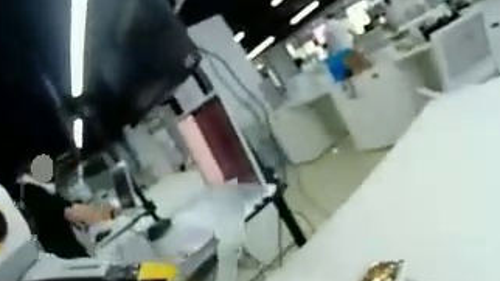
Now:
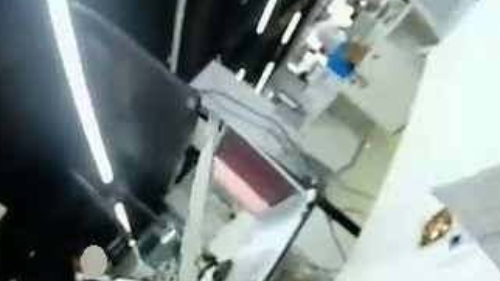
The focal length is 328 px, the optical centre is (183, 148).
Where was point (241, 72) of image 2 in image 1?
[240, 34]
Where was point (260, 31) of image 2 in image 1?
[273, 5]
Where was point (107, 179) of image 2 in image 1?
[76, 93]
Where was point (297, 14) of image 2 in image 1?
[315, 3]
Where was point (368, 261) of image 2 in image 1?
[303, 276]
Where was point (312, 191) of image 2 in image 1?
[273, 187]
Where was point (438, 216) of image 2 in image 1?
[385, 266]
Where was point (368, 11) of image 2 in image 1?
[384, 30]
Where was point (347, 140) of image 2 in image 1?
[316, 137]
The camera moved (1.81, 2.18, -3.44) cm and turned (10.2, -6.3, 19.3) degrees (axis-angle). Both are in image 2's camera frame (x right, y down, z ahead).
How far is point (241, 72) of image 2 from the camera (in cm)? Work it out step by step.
In image 1: (240, 34)
Lens distortion: too large to triangulate
Depth ≈ 540.2 cm
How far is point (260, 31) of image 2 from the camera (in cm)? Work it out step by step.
In image 1: (273, 5)
Lens distortion: too large to triangulate
Depth ≈ 522.1 cm
